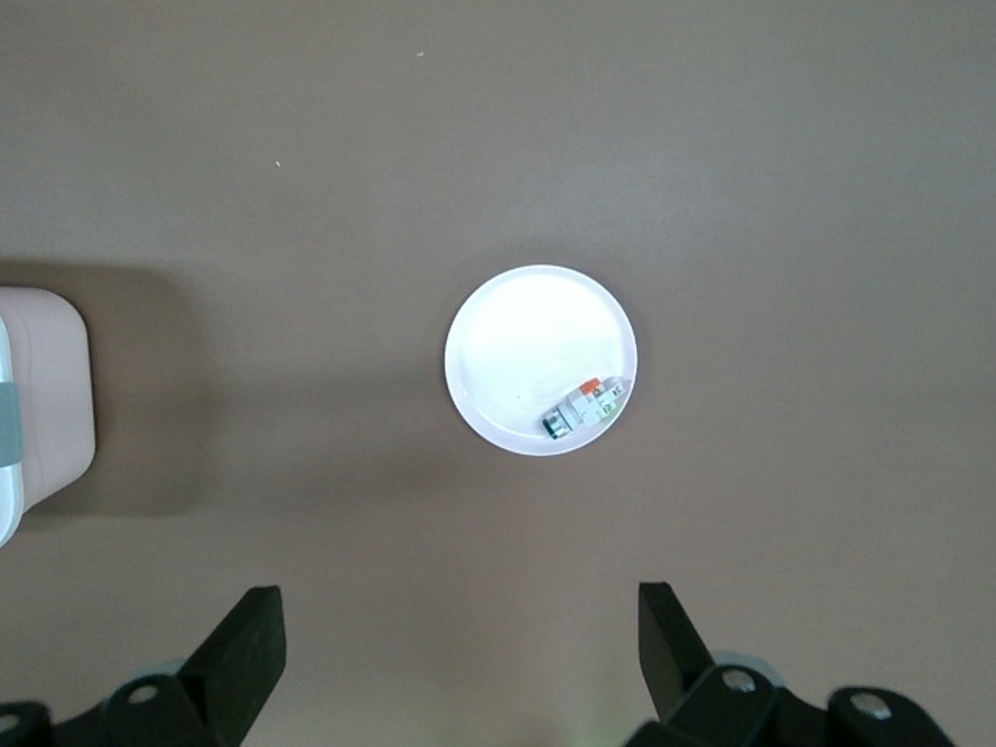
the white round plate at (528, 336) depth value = 587 millimetres
